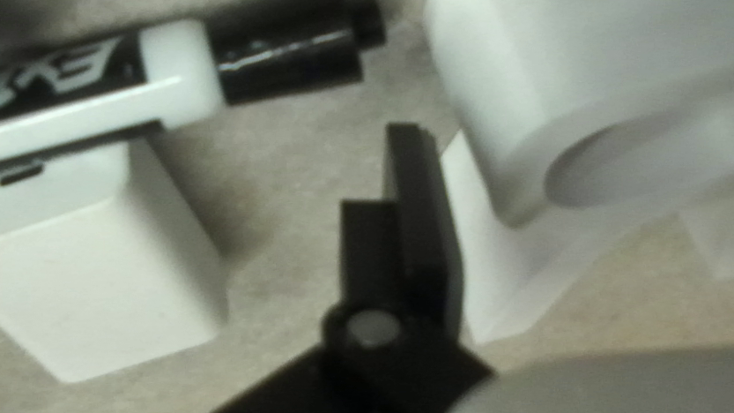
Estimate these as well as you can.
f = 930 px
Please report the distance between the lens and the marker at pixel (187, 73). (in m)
About 0.147 meters.
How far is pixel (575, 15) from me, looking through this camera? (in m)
The camera is 0.147 meters from pixel (575, 15).
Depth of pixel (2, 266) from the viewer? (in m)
0.160 meters or so.
